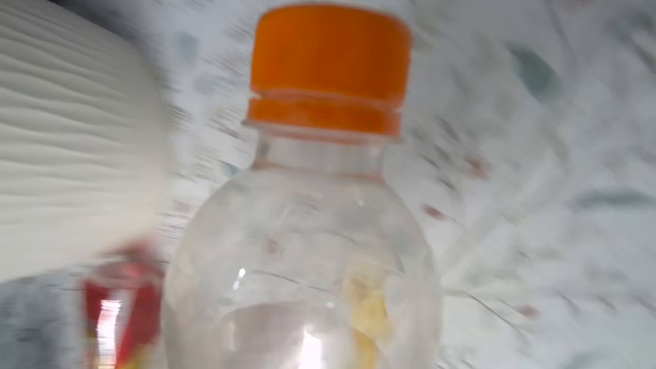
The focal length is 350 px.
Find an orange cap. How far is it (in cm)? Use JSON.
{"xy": [331, 54], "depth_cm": 5.5}
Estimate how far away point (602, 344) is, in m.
0.18
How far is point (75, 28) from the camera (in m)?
0.28
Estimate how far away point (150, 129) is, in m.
0.31
